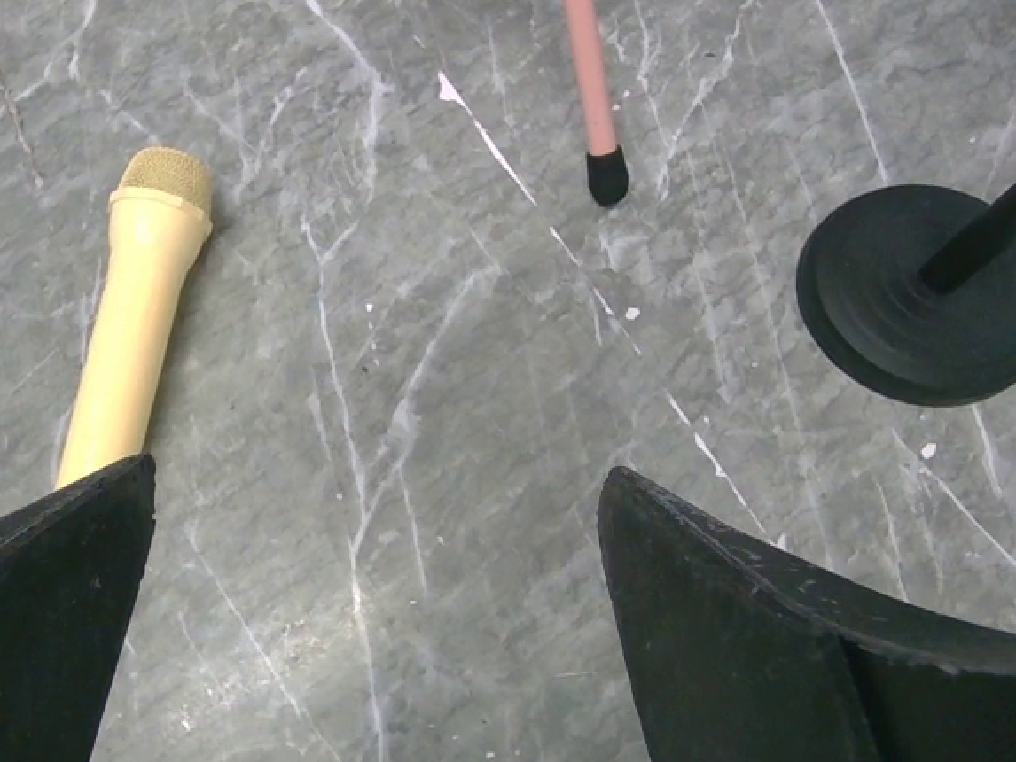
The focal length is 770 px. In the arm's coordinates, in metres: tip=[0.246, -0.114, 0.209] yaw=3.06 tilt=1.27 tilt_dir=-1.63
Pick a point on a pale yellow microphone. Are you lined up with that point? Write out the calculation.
Pale yellow microphone: at (132, 323)
Where the gripper would land if lowered straight down: (423, 598)
Gap right in the image ≈ -0.134 m
Gap up in the image ≈ 0.117 m
Image right, in the arm's axes = (cos(yaw), sin(yaw)) = (cos(3.06), sin(3.06)) = (-0.997, 0.082)
Image up, in the arm's axes = (-sin(yaw), cos(yaw)) = (-0.082, -0.997)
Move = gap right × image right + gap up × image up = -0.134 × (-0.997, 0.082) + 0.117 × (-0.082, -0.997) = (0.124, -0.128) m
Goal = tip + move = (0.246, -0.114) + (0.124, -0.128) = (0.370, -0.242) m
Distance to move = √(0.124² + (-0.128)²) = 0.178 m
Lined up (within 0.02 m)? 0.178 ≥ 0.02, so no
